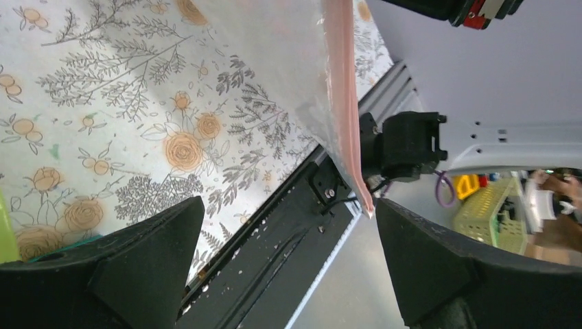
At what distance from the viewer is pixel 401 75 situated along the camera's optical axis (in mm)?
639

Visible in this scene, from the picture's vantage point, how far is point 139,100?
289mm

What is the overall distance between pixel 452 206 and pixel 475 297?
2.479ft

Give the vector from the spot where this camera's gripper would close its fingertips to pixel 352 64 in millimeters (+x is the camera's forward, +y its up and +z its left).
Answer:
(32, 82, -39)

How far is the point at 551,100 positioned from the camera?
0.545 metres

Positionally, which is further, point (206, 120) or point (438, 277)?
point (206, 120)

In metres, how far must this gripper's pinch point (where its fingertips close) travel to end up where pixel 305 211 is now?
0.266

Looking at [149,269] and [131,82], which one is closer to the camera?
[149,269]

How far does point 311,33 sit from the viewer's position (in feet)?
0.586

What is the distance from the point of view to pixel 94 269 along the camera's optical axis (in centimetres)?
6.8

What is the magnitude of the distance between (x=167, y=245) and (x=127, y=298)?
0.027 meters

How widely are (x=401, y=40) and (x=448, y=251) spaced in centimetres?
65.6

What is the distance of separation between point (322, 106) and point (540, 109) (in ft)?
1.913

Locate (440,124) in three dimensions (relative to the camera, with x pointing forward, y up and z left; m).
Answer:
(0.359, 0.053, -0.181)

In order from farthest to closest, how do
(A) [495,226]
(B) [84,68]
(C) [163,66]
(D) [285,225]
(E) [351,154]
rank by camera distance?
(A) [495,226], (D) [285,225], (C) [163,66], (B) [84,68], (E) [351,154]

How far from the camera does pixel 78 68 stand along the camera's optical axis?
258 millimetres

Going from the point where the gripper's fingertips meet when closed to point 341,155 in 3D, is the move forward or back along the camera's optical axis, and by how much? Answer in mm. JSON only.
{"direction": "forward", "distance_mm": 70}

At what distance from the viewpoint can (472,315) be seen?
0.070 m

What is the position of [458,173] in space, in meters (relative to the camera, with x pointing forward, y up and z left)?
(0.374, -0.007, -0.212)

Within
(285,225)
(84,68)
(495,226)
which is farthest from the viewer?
(495,226)

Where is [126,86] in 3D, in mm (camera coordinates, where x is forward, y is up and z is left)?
(282, 79, 160)

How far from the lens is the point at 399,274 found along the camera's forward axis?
117mm

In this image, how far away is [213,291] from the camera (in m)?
0.314

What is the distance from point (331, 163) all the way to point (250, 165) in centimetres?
13.6

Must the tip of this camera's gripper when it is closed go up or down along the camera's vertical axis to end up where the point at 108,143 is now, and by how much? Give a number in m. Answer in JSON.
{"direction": "up", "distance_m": 0.041}

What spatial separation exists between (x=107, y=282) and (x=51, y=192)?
0.221m

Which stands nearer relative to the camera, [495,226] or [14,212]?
[14,212]
